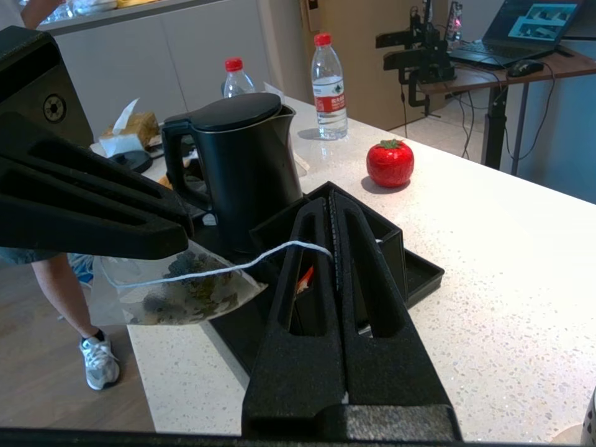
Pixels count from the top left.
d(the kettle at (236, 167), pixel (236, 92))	0.33m.
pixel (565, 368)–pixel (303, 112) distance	0.88m.
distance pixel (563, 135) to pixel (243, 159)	1.38m.
